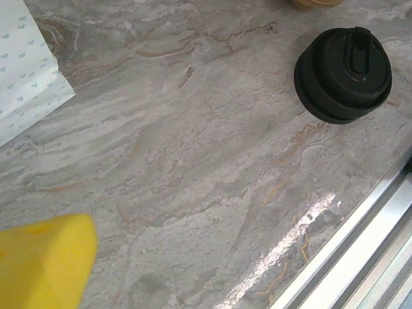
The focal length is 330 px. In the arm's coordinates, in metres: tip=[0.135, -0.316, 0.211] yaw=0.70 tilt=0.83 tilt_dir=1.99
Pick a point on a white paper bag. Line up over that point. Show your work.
White paper bag: pixel (11, 67)
Spot straight below the gripper: (190, 228)
Error right in the image ≈ -0.116 m
Error up in the image ≈ 0.087 m
Image right, in the arm's axes = (cos(yaw), sin(yaw)) = (cos(0.70), sin(0.70)) = (0.765, 0.644)
Image up, in the arm's axes = (-sin(yaw), cos(yaw)) = (-0.644, 0.765)
Move = error right × image right + error up × image up = -0.116 × (0.765, 0.644) + 0.087 × (-0.644, 0.765) = (-0.145, -0.008) m
New position = tip + move = (0.135, -0.316) + (-0.145, -0.008) = (-0.010, -0.324) m
Length of the move = √((-0.145)² + (-0.008)²) = 0.145 m
Already lined up (within 0.02 m)? 0.145 ≥ 0.02, so no
